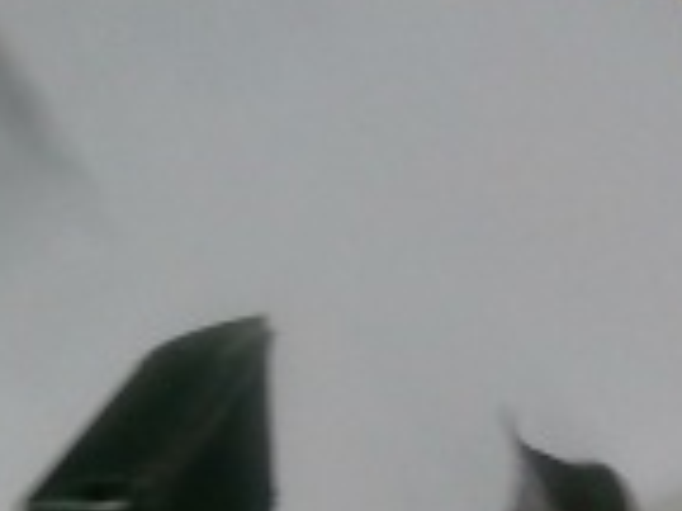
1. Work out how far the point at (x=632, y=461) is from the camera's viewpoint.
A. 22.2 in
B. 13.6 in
B
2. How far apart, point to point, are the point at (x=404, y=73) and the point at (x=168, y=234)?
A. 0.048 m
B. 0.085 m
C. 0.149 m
C
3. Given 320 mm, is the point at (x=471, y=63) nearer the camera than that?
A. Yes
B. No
B
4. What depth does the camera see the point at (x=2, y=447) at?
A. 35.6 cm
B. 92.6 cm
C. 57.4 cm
A
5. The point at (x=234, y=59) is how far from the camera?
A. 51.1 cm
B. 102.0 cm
A
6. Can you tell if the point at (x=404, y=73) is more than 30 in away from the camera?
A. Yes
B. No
B
